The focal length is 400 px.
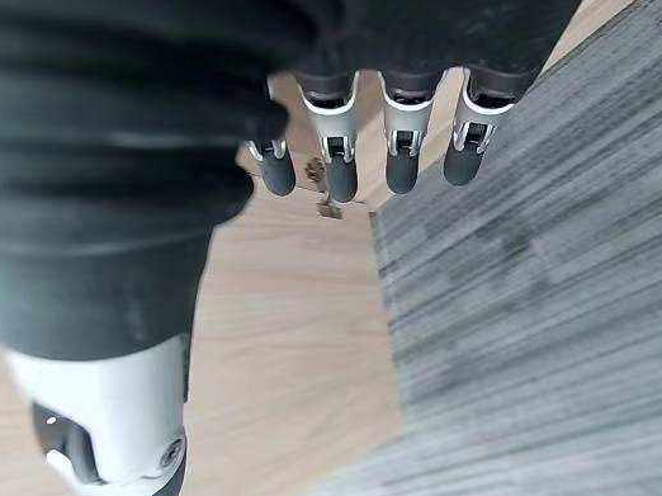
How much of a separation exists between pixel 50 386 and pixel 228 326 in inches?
15.94

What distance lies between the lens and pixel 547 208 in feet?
1.96

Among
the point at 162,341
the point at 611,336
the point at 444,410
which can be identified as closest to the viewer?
the point at 162,341

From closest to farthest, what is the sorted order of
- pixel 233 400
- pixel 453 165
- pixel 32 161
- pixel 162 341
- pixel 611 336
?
pixel 32 161 → pixel 162 341 → pixel 453 165 → pixel 233 400 → pixel 611 336

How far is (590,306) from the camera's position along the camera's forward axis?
556 mm

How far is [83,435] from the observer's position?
64 mm

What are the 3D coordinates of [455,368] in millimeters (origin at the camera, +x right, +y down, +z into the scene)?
(212, 206, 668)

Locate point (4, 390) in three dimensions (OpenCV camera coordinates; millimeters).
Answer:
(-241, 105, 283)

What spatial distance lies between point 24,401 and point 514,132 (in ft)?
2.23

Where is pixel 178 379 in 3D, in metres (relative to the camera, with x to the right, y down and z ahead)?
(-0.028, 0.024, 0.070)

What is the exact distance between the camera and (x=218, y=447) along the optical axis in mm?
399

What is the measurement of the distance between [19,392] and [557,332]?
633 millimetres

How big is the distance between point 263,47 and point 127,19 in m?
0.02

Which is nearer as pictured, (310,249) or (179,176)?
(179,176)

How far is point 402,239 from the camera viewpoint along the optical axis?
29.02 inches

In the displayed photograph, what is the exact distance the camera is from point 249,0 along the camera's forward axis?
0.04 metres

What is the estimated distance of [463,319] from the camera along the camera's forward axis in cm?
66.3

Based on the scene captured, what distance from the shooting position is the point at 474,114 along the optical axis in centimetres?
14.3

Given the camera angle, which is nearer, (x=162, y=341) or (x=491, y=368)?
(x=162, y=341)

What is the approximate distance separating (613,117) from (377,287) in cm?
41.2

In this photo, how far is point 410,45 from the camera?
70 mm

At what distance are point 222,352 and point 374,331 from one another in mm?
306

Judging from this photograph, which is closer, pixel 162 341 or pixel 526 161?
pixel 162 341
